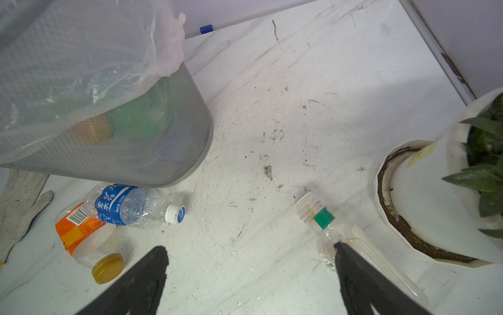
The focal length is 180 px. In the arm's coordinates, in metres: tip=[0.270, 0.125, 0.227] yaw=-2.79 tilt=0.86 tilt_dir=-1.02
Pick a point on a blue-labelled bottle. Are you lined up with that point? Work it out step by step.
Blue-labelled bottle: pixel (130, 205)
Going straight down, the gripper lands at: (276, 235)
Error right in the picture: about -0.227 m
Error up in the picture: about 0.042 m
Picture right, in the arm's axes = (cos(yaw), sin(yaw)) = (cos(-2.79), sin(-2.79)) = (-0.939, -0.344)
Picture up, in the arm's axes = (-sin(yaw), cos(yaw)) = (0.344, -0.939)
Move = error right * picture right + error up * picture up = -0.227 * (-0.939, -0.344) + 0.042 * (0.344, -0.939) = (0.228, 0.039) m
Goal = tip + move = (0.270, 0.125) + (0.228, 0.039) = (0.498, 0.164) m
Length of the move = sqrt(0.228^2 + 0.039^2) = 0.231 m
Lined up (within 0.02 m)? 0.231 >= 0.02, so no
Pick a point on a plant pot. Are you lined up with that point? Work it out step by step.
Plant pot: pixel (424, 196)
Going straight down, the gripper lands at: (276, 235)
Error right in the picture: about 0.175 m
Error up in the picture: about 0.041 m
Picture right, in the arm's axes = (cos(yaw), sin(yaw)) = (cos(-2.79), sin(-2.79)) = (-0.939, -0.344)
Picture up, in the arm's axes = (-sin(yaw), cos(yaw)) = (0.344, -0.939)
Move = error right * picture right + error up * picture up = 0.175 * (-0.939, -0.344) + 0.041 * (0.344, -0.939) = (-0.150, -0.099) m
Goal = tip + move = (0.270, 0.125) + (-0.150, -0.099) = (0.120, 0.026) m
Length of the move = sqrt((-0.150)^2 + (-0.099)^2) = 0.180 m
Lined up (within 0.02 m)? 0.180 >= 0.02, so no
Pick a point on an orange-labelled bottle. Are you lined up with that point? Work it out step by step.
Orange-labelled bottle: pixel (84, 234)
Going straight down, the gripper lands at: (276, 235)
Error right in the picture: about -0.343 m
Error up in the picture: about 0.000 m
Picture right, in the arm's axes = (cos(yaw), sin(yaw)) = (cos(-2.79), sin(-2.79)) = (-0.939, -0.344)
Picture up, in the arm's axes = (-sin(yaw), cos(yaw)) = (0.344, -0.939)
Move = error right * picture right + error up * picture up = -0.343 * (-0.939, -0.344) + 0.000 * (0.344, -0.939) = (0.322, 0.118) m
Goal = tip + move = (0.270, 0.125) + (0.322, 0.118) = (0.592, 0.243) m
Length of the move = sqrt(0.322^2 + 0.118^2) = 0.343 m
Lined up (within 0.02 m)? 0.343 >= 0.02, so no
